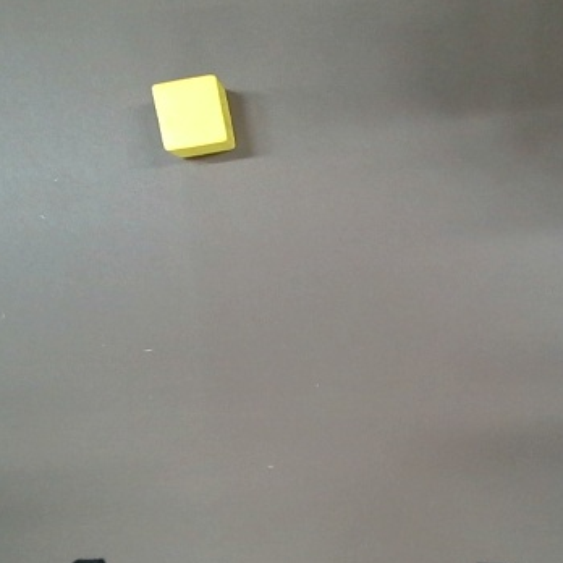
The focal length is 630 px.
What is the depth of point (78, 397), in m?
0.568
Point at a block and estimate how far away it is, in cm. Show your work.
Pixel: (193, 118)
Edges: (186, 77), (201, 155)
Size in the image = sqrt((201 - 186)^2 + (155 - 77)^2) = 79 px
Real size ≈ 5.7 cm
Depth = focal length * real size / size in the image = 630 * 5.7 / 79 = 45.5 cm
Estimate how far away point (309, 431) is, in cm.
57.2
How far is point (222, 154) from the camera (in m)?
0.526
